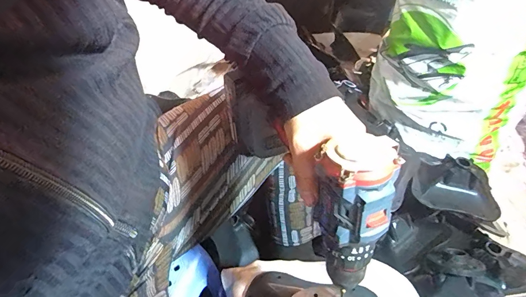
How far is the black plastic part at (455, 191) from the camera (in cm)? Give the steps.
Edge pixels: (410, 186), (499, 207)
True size: about 20.5 cm
Apparent size = sqrt((499 - 410)^2 + (207 - 186)^2) = 91 px
Focal length: about 340 px
Distance = focal length * true size / apparent size = 340 * 20.5 / 91 = 76.6 cm
